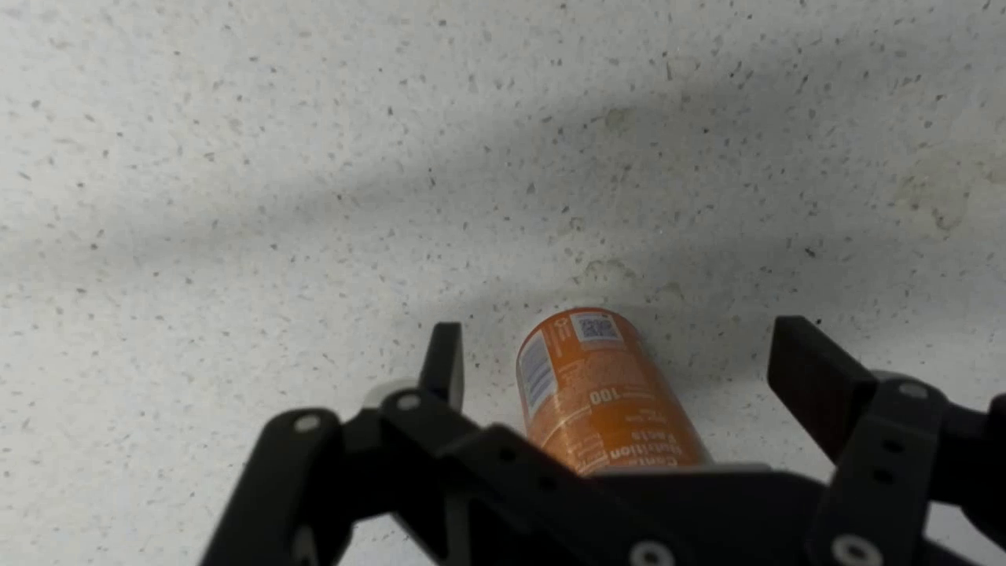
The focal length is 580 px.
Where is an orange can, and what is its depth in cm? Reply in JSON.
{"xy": [606, 419], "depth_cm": 16.5}
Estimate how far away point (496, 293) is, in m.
0.228
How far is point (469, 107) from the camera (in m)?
0.195
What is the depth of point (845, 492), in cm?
8.0
